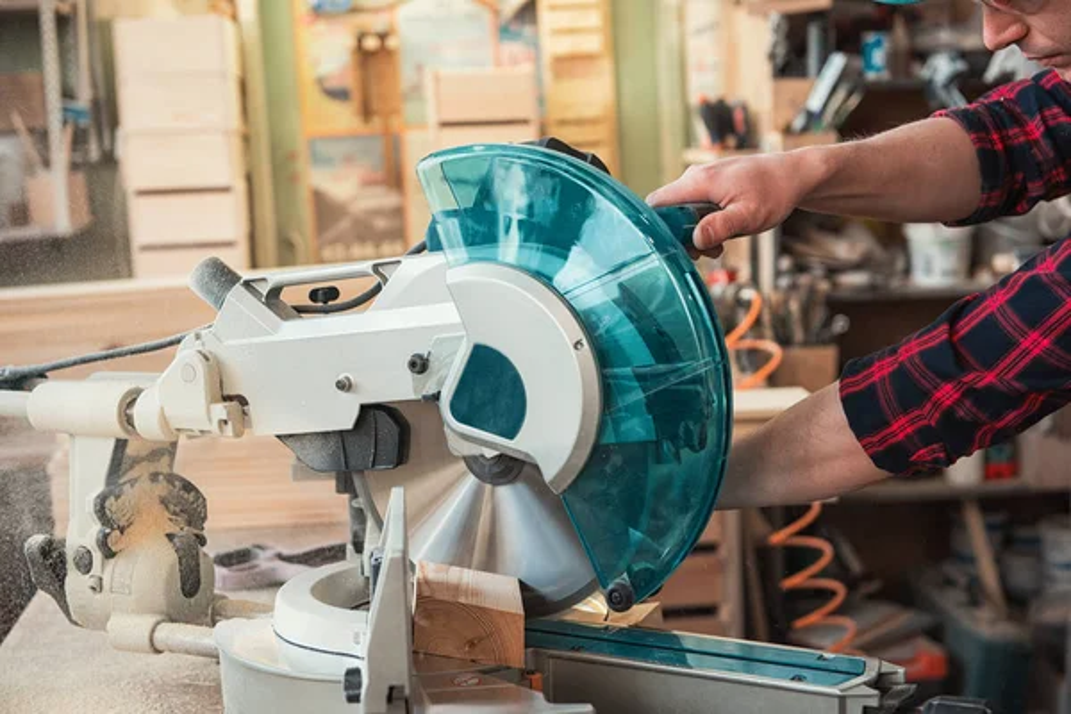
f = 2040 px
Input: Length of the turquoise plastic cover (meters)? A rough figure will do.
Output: 0.3 m
